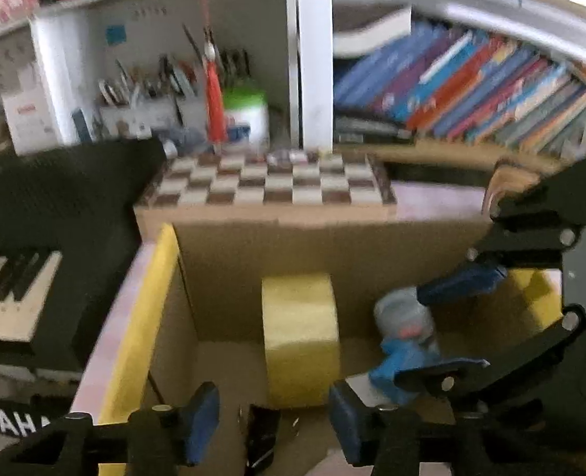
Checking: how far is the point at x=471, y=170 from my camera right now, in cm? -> ~56 centimetres
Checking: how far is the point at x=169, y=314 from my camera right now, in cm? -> ~22 centimetres
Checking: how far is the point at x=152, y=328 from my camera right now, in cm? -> ~19 centimetres
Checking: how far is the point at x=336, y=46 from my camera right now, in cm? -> ~47 centimetres
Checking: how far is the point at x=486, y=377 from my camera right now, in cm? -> ~13 centimetres
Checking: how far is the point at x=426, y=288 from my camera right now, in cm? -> ~21 centimetres
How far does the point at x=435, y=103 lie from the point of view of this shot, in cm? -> ~56 centimetres
